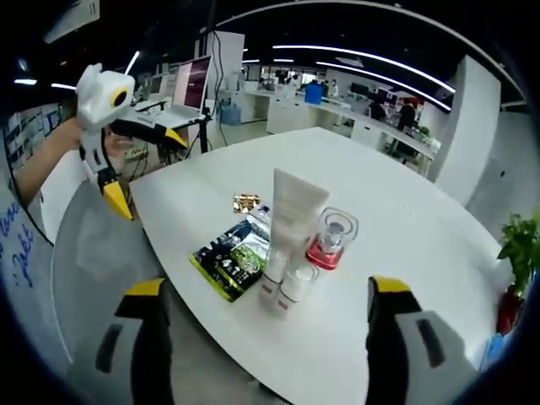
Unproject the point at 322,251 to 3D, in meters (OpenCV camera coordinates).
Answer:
(0.053, 0.048, 0.166)

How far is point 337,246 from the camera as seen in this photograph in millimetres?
157

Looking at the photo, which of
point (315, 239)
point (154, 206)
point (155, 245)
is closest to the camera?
point (315, 239)

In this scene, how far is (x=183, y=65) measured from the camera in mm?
562

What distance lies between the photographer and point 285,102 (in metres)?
2.535

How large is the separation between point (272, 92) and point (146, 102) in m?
2.546

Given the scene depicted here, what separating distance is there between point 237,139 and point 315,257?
106.24 inches

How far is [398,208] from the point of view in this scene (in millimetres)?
465

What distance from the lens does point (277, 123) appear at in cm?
282.2

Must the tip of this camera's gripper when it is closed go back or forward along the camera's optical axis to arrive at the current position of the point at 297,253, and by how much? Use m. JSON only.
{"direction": "forward", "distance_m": 0.052}

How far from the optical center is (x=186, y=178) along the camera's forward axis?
481 mm

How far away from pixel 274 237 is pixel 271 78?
5290 millimetres

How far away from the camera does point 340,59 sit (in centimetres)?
360.9

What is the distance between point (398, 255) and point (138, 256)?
561 mm

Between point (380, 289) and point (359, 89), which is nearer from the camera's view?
point (380, 289)

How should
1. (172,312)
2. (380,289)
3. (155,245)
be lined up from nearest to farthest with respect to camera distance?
(380,289)
(172,312)
(155,245)

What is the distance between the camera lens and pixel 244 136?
2763 millimetres

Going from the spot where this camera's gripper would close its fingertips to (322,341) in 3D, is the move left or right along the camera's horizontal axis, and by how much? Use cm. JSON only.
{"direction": "right", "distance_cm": 6.7}

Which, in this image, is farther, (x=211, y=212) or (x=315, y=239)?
(x=211, y=212)

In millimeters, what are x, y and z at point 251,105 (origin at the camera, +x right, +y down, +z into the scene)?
(-349, -2014, 3282)

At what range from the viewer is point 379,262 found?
1.000 ft

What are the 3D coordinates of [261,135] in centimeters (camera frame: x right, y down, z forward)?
(-11.4, -112.7, 285.0)

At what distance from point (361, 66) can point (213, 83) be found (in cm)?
405.1

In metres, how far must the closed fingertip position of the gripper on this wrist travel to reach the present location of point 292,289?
0.055

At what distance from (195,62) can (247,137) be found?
7.488 ft

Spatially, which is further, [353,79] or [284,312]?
[353,79]

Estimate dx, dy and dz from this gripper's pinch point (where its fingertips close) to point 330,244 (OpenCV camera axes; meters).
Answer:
(0.047, -0.016, 0.029)
